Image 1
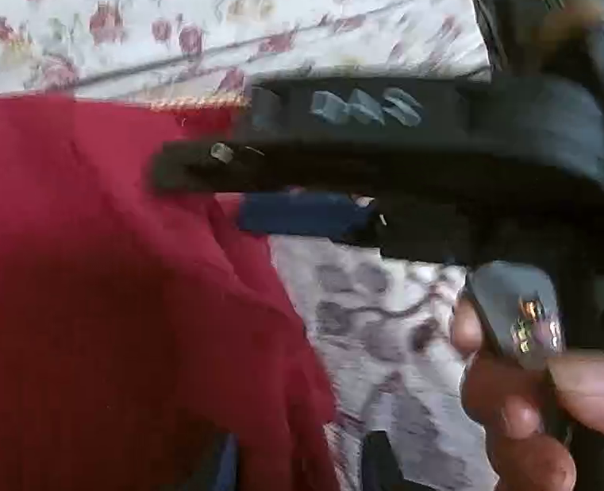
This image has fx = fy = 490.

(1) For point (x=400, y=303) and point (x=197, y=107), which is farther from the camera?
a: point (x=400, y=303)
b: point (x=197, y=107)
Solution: b
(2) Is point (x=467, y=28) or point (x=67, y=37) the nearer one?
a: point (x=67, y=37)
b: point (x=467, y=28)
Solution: a
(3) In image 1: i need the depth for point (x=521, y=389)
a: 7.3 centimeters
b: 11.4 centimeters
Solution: b
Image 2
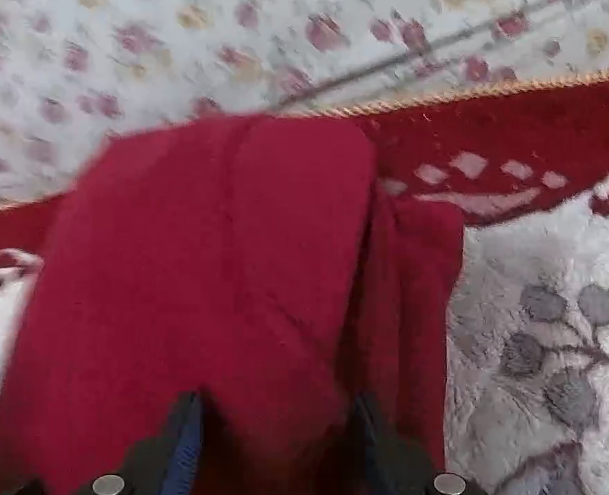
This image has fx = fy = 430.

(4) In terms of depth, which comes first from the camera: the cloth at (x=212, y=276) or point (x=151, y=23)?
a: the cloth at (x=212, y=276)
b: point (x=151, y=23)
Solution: a
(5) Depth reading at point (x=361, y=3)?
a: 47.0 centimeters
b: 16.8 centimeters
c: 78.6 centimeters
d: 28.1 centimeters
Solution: d
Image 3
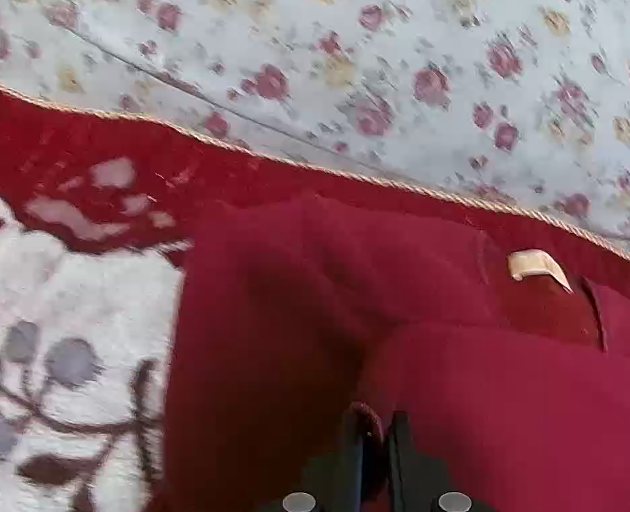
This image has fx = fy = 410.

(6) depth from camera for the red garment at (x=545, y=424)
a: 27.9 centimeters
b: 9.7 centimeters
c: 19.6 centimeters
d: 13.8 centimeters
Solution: d
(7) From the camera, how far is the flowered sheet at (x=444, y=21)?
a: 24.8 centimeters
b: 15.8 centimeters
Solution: a
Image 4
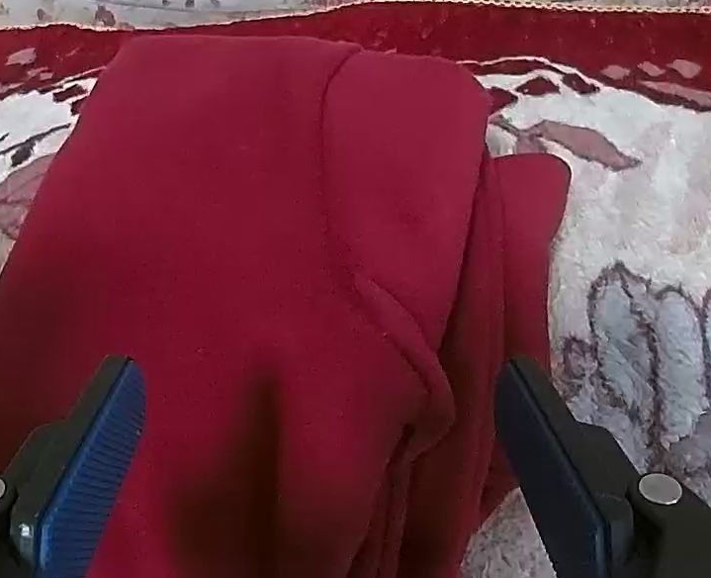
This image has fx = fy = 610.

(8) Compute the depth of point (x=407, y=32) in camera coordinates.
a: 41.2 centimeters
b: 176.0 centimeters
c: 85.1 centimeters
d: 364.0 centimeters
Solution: a
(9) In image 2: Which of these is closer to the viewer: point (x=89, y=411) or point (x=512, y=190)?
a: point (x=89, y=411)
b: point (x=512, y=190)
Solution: a
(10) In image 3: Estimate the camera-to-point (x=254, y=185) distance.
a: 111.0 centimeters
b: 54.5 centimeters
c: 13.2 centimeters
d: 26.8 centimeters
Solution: d
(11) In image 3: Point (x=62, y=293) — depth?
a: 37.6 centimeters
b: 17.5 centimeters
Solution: b
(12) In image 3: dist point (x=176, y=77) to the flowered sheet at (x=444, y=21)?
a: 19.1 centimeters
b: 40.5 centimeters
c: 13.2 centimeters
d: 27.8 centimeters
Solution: a
